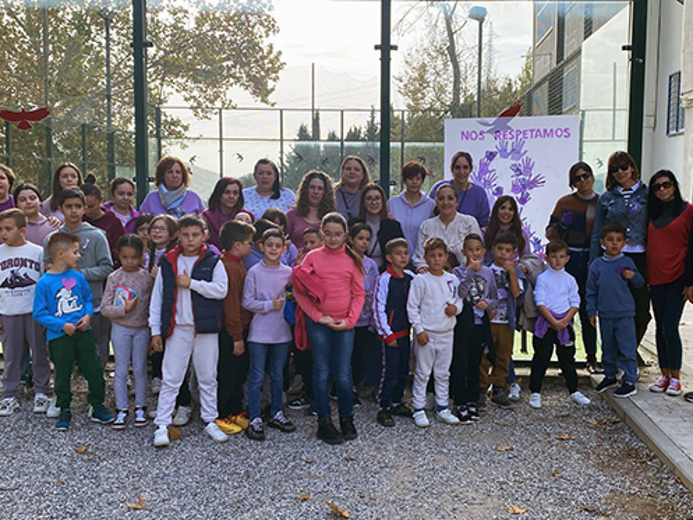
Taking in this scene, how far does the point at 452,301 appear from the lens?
4.54 meters

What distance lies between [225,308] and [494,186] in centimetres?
277

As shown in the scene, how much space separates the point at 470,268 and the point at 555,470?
1539mm

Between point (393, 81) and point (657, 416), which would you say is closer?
point (657, 416)

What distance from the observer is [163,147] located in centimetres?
589

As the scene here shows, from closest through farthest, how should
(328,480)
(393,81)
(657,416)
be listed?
1. (328,480)
2. (657,416)
3. (393,81)

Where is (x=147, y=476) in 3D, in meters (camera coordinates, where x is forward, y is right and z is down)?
(3.75, -1.12, 1.21)

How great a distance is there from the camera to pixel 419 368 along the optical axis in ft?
15.1

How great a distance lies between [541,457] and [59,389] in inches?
126

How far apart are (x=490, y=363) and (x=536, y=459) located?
1125mm

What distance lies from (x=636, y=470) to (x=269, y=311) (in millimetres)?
2411

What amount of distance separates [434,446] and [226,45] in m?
3.85

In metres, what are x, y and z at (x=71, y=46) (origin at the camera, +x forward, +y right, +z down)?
(6.13, -2.52, -1.96)

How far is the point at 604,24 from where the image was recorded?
5.69m

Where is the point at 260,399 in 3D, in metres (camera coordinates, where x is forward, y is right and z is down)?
(4.50, -0.58, 0.94)

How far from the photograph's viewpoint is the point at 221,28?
589 cm

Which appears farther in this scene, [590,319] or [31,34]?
[31,34]

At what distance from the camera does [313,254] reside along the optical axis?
442 centimetres

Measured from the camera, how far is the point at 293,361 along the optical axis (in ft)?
17.1

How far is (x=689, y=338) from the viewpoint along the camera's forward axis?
23.9 feet

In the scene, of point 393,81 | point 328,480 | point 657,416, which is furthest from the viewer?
point 393,81

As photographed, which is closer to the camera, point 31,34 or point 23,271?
point 23,271

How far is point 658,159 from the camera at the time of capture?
15.5 m
